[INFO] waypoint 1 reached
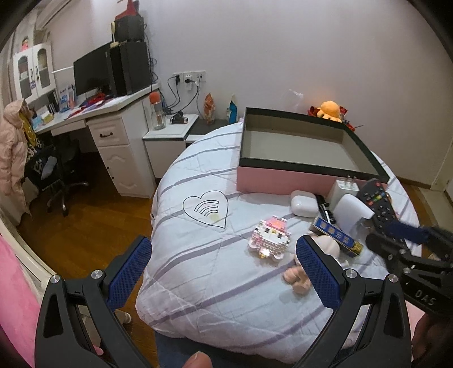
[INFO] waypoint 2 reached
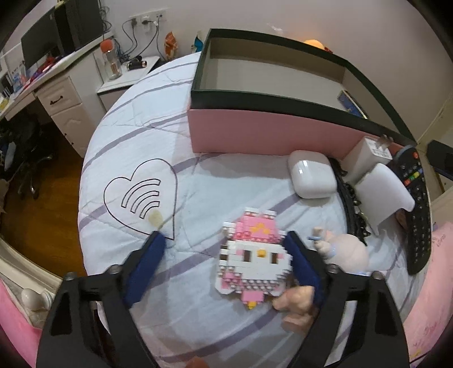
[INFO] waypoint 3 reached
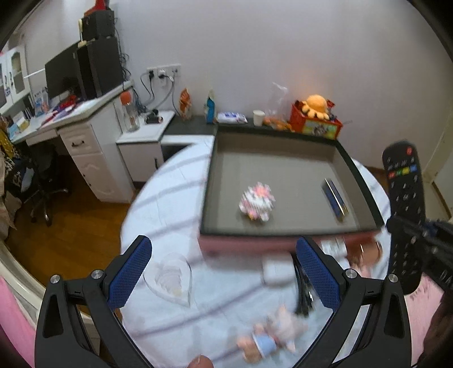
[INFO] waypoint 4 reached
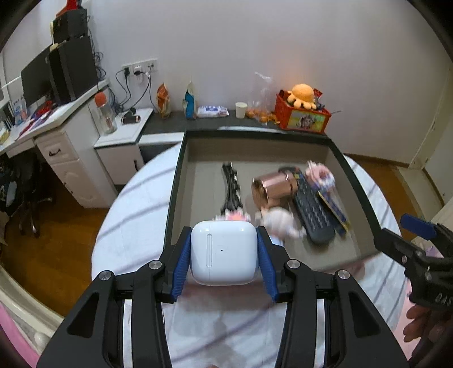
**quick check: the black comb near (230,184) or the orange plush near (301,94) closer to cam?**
black comb

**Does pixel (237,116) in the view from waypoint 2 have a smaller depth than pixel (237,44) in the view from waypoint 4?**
Yep

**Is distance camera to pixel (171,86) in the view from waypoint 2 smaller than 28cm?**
Yep

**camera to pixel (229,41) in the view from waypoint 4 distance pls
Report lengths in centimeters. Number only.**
75

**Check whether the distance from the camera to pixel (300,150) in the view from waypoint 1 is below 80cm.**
Yep

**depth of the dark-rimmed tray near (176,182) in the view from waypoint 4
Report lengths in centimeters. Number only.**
21

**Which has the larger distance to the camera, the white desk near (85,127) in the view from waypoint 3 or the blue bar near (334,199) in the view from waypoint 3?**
white desk

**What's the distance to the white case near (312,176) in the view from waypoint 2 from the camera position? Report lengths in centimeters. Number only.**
12

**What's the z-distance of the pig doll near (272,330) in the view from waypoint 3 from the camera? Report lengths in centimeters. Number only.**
13

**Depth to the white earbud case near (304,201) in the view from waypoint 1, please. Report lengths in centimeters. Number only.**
23

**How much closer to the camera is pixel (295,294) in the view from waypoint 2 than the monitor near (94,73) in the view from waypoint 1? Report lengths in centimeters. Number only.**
83

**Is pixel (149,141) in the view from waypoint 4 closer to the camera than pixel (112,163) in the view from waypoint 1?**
Yep

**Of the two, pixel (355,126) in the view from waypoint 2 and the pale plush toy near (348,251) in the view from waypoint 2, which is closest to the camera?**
pale plush toy near (348,251) in the view from waypoint 2

